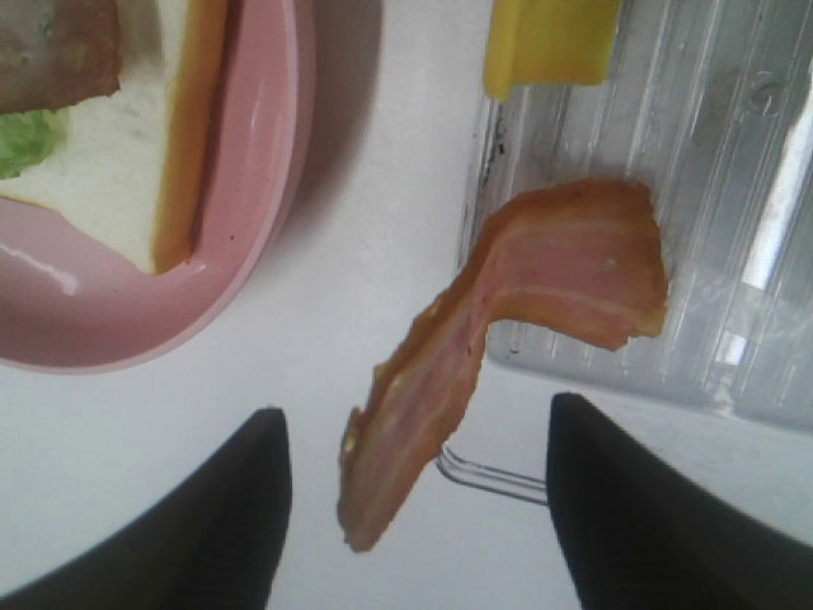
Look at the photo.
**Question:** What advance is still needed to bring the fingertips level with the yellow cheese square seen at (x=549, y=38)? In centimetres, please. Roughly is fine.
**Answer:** 5 cm.

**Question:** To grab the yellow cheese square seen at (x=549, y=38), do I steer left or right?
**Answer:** Right.

